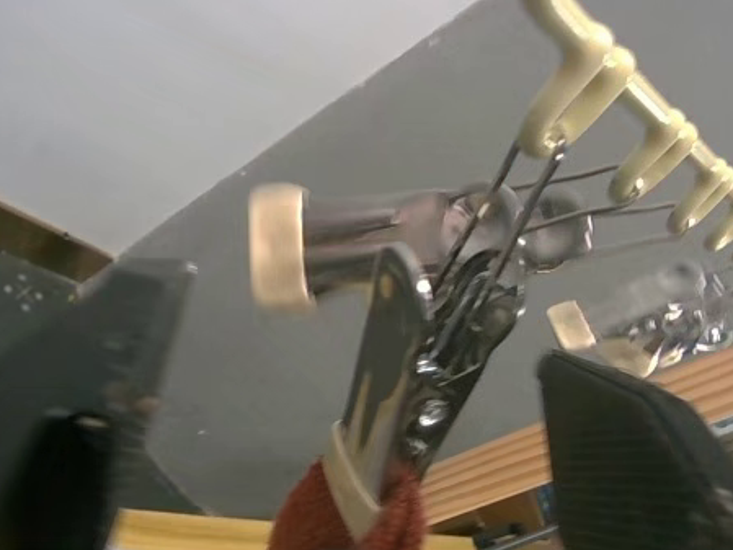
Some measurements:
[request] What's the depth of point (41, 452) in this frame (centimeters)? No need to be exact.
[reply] Roughly 6 cm.
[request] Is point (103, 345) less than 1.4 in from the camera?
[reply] No.
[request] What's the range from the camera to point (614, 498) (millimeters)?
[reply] Roughly 80 mm.
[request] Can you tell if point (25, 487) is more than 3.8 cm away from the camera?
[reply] Yes.
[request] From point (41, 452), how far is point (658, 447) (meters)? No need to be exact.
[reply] Roughly 0.07 m.
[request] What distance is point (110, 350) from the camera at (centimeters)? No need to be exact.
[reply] Roughly 7 cm.
